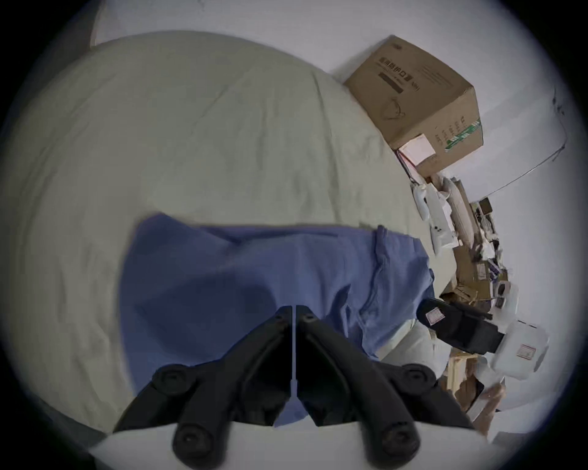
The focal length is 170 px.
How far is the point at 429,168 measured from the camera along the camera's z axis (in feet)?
2.47

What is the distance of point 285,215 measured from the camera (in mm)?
184

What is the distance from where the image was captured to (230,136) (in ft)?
0.60

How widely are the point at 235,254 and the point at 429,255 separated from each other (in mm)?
535

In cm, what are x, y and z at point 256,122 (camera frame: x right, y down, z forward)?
(-5.5, -16.6, 21.6)

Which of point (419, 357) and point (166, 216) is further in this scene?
point (419, 357)

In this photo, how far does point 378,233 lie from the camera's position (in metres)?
0.23

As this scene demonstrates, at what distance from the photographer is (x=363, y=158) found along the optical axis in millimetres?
359

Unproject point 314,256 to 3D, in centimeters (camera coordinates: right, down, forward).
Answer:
(2.0, 2.1, 17.2)

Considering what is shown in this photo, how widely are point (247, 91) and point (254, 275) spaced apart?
12.40 inches

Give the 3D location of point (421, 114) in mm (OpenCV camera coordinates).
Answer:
(503, -477, 452)

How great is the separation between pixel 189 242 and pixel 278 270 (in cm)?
7.8

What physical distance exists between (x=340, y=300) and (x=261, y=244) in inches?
3.97

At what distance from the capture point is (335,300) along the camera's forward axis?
0.17 metres

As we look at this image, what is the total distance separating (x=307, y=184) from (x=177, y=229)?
0.16 meters

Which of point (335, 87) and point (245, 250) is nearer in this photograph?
point (245, 250)

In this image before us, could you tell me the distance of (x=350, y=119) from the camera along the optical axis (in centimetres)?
43.6

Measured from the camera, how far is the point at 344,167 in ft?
0.95

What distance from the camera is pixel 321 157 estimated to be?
0.26 m

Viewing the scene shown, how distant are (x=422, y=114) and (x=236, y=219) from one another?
782 millimetres

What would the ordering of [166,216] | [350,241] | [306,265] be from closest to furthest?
[166,216] < [306,265] < [350,241]

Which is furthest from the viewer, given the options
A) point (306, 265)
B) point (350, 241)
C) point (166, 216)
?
point (350, 241)

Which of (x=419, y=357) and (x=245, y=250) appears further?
(x=419, y=357)
